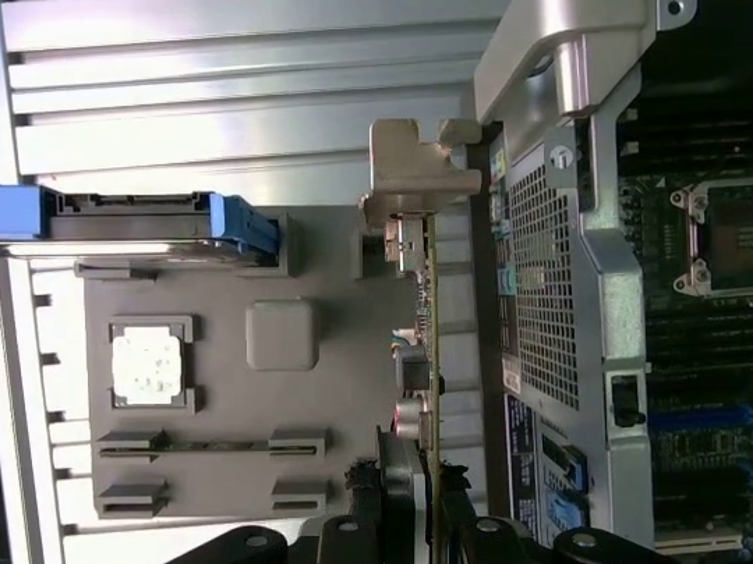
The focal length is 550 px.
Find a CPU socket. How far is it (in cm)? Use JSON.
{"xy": [750, 226], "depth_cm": 35.1}
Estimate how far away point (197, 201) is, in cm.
21.3
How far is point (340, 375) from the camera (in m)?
0.369
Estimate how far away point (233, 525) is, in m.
0.379
